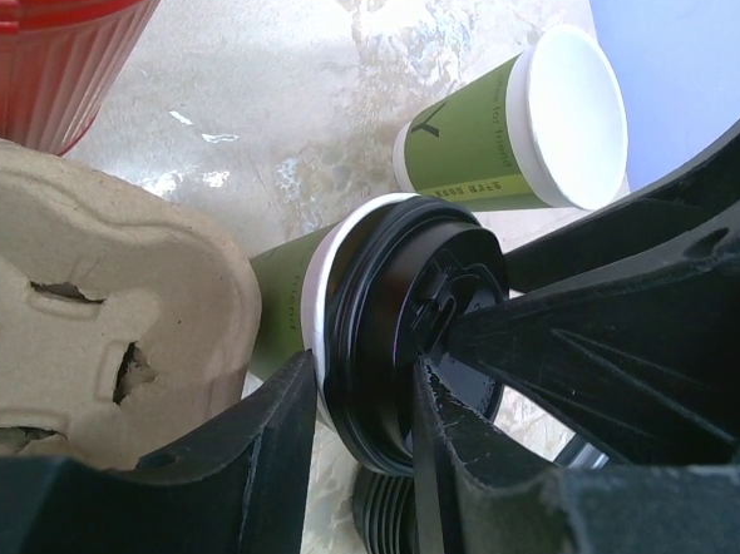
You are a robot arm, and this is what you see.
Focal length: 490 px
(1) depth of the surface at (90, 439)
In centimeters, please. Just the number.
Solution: 16.2
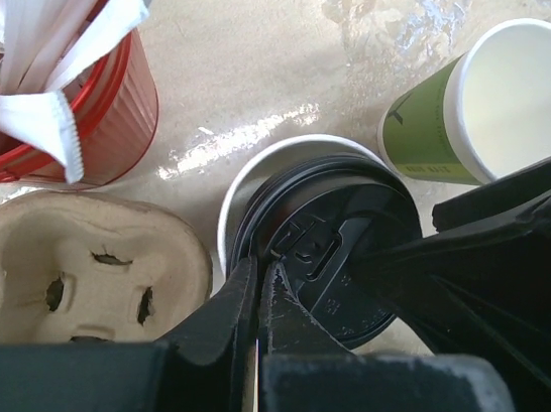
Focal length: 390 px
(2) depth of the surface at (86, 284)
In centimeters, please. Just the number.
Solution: 21.3
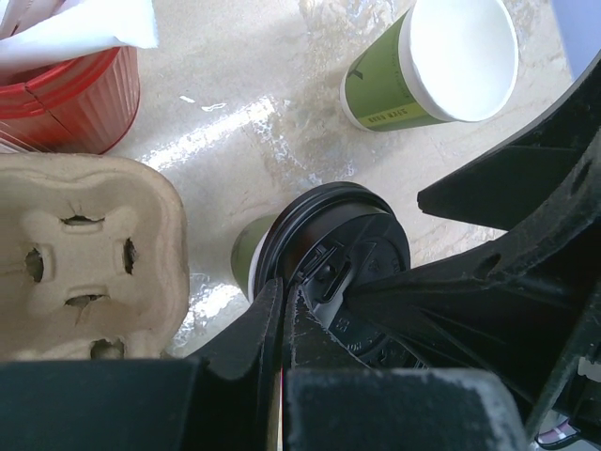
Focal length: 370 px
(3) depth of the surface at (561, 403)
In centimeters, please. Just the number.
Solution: 34.3
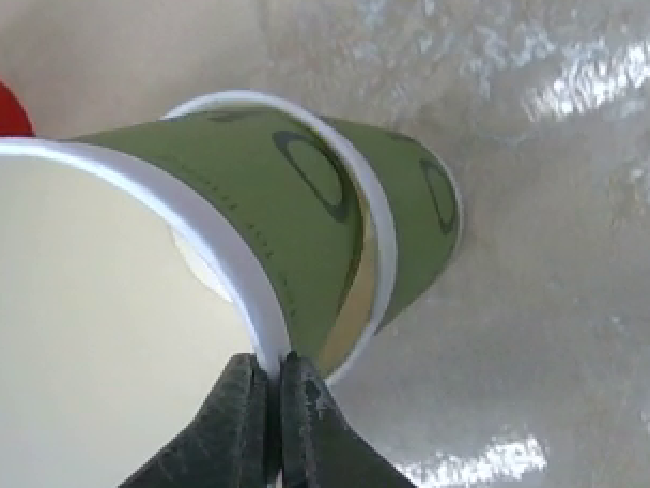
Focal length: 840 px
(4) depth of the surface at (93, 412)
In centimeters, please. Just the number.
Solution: 19.4
